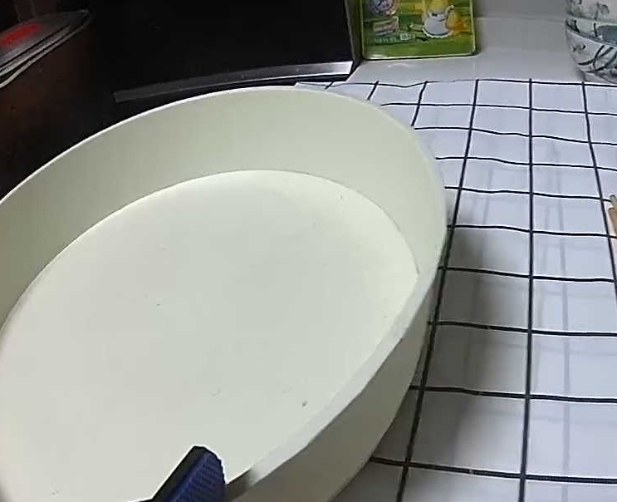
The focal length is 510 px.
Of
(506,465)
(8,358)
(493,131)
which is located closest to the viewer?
(506,465)

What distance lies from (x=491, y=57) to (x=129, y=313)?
1.489ft

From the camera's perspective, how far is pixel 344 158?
29.7cm

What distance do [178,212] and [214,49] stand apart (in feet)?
1.092

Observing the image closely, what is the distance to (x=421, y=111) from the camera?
0.411m

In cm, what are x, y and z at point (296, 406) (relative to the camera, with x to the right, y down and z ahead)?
(-0.6, 6.2, 19.9)

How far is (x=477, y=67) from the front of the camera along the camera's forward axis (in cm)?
49.3

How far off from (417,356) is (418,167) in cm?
8.8

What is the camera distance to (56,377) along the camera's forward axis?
0.244 metres

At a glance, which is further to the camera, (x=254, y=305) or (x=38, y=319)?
(x=38, y=319)

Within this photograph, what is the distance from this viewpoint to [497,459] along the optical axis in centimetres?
18.1

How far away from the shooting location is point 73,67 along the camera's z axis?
354 millimetres

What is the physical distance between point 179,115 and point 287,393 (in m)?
0.214

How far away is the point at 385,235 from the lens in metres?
0.265

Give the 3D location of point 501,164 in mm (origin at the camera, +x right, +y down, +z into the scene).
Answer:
(134, -64, 339)

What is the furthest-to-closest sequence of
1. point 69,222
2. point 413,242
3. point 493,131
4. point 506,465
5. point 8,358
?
point 493,131 > point 69,222 > point 8,358 > point 413,242 > point 506,465

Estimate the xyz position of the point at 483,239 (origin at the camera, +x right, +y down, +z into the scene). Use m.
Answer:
(0.101, -0.007, 0.282)

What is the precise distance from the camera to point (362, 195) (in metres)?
0.296

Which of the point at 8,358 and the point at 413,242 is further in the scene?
the point at 8,358

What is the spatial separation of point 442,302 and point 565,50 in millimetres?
412

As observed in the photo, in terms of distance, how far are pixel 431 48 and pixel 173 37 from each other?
31.4 centimetres

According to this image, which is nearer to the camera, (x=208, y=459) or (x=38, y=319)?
(x=208, y=459)

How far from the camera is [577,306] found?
23.1 centimetres
